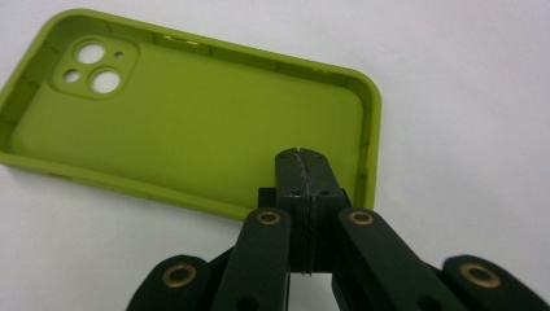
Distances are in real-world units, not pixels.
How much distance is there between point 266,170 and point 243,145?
14mm

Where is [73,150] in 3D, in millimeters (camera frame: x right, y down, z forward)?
(-82, -2, 114)

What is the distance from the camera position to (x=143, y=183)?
106 mm

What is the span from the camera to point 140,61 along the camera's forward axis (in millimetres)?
138

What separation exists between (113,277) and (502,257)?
0.159 metres

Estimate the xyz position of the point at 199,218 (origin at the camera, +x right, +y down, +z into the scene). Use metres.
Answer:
(-0.030, 0.026, 0.114)

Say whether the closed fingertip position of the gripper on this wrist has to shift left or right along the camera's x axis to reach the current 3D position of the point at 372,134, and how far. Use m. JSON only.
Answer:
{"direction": "right", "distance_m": 0.036}

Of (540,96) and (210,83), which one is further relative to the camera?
(540,96)

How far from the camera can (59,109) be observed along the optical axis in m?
0.127

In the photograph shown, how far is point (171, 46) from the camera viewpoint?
0.460 ft

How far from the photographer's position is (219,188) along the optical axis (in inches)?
4.23

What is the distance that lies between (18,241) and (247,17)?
144 millimetres

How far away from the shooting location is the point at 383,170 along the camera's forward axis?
0.128 metres

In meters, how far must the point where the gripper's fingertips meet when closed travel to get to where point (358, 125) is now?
0.045

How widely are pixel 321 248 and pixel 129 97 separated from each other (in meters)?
0.101

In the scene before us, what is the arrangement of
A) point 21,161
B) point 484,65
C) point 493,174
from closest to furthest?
point 21,161 → point 493,174 → point 484,65

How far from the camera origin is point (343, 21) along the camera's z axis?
15.6cm

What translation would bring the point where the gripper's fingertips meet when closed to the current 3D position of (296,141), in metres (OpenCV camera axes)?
(0.000, -0.012, 0.008)

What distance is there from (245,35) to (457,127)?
11.7 centimetres

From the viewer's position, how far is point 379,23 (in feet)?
0.517

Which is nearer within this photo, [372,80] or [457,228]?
[457,228]

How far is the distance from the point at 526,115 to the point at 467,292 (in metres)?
0.143

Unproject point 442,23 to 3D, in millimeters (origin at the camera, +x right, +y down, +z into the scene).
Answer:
(97, -76, 161)

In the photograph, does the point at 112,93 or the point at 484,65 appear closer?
the point at 112,93

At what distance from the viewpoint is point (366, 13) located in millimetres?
160

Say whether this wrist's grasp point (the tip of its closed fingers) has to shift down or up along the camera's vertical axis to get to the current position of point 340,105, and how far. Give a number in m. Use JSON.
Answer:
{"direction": "up", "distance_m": 0.031}

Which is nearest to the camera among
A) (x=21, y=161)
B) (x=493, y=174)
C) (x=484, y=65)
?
(x=21, y=161)
